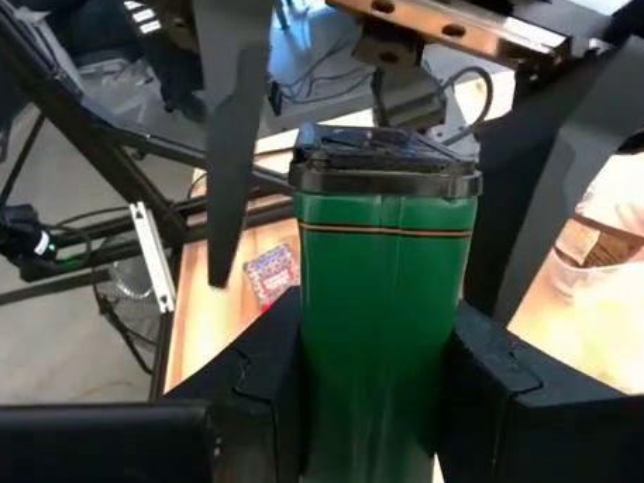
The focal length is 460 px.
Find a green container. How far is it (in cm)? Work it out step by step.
Location: (376, 276)
Endpoints: (302, 306), (457, 306)
Span in pixels = 457 - 302 = 155 px
Real span ≈ 2.6 cm
Distance = focal length × real span / span in pixels = 460 × 2.6 / 155 = 7.7 cm
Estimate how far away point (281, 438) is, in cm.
6.5
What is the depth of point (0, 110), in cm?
282.7
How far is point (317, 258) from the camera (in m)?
0.074
